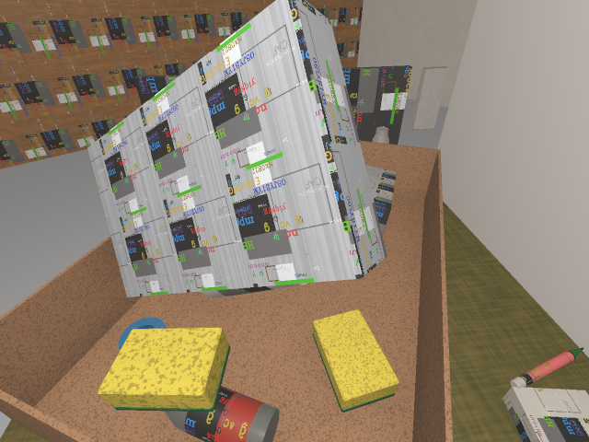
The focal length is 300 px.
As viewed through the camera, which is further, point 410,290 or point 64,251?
point 64,251

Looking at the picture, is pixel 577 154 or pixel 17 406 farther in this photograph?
pixel 577 154

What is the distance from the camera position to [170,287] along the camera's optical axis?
32.5 cm

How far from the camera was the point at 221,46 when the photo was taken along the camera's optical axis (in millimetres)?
234

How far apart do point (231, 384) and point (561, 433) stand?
330 mm

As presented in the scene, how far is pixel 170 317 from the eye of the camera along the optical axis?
42.7cm

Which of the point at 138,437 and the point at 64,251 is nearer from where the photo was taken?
the point at 138,437

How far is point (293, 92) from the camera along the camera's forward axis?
20.6 cm

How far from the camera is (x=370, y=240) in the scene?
0.728 feet

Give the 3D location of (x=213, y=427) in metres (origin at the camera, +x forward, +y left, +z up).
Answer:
(0.278, 0.075, -0.190)

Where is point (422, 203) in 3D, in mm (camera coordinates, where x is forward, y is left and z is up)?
(652, -276, 39)

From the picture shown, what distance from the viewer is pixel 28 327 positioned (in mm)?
314

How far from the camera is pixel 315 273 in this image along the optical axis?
21.9 centimetres

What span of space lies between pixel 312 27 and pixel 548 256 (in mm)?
589

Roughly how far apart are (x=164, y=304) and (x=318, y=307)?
226mm

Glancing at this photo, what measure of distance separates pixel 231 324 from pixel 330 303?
5.64 inches

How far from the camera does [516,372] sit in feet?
1.175
